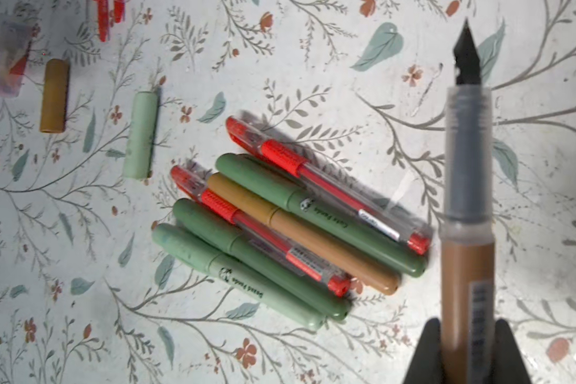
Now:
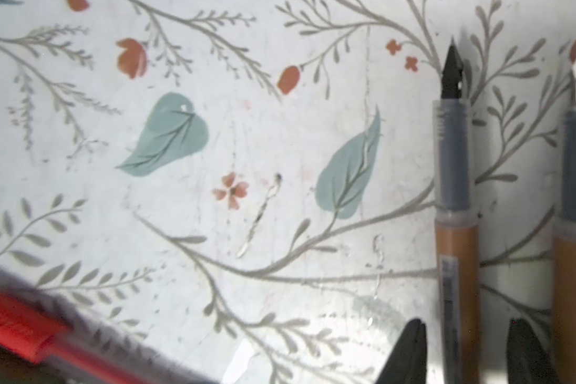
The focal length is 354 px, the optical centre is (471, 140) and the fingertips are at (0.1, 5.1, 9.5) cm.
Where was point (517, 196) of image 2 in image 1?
out of view
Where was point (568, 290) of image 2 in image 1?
out of view
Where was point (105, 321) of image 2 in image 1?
[329, 160]
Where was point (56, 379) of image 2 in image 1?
[303, 186]
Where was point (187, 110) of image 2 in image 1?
[393, 31]
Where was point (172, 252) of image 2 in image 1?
[374, 115]
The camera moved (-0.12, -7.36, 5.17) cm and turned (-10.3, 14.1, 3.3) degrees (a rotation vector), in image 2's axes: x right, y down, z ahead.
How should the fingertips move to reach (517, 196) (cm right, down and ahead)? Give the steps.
Same point in image 1: out of view, so can't triangulate
Depth ≈ 9.9 cm
Right of the camera = (x - centre x) × depth / focal length = (517 - 471) × 9.9 / 354 = 1.3 cm
Down from the camera = (y - centre y) × depth / focal length = (196 - 140) × 9.9 / 354 = 1.6 cm
Offset = (right, down, depth) - fingertips = (1.3, 1.6, 9.9) - (0.1, 5.1, 9.5) = (1.2, -3.5, 0.4) cm
Would the fingertips close on that exact spot? no
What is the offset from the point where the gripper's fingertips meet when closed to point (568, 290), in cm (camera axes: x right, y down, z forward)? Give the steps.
Same point in image 1: out of view, so can't triangulate
Depth ≈ 8.9 cm
Right of the camera ≈ 2.4 cm
Down from the camera ≈ 3.5 cm
Offset = (right, down, depth) - fingertips = (2.4, 3.5, 8.9) - (0.1, 5.1, 9.5) = (2.3, -1.6, -0.6) cm
Would the fingertips close on that exact spot? maybe
